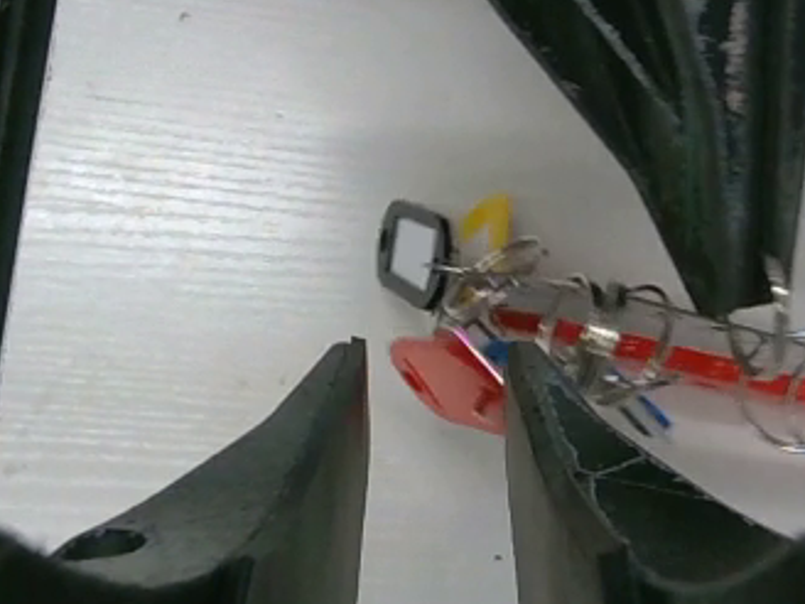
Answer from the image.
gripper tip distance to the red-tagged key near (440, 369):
6.5 cm.
